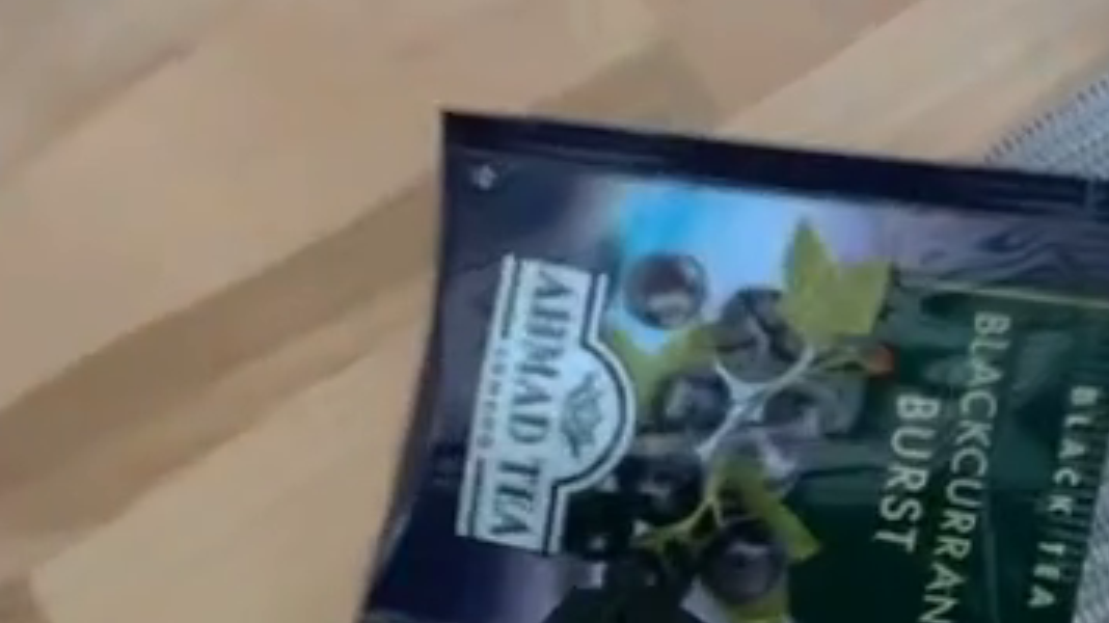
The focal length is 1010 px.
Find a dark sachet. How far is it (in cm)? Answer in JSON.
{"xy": [777, 350], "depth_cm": 11.3}
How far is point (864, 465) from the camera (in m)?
0.112
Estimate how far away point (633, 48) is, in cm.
12.2
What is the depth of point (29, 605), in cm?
13.4
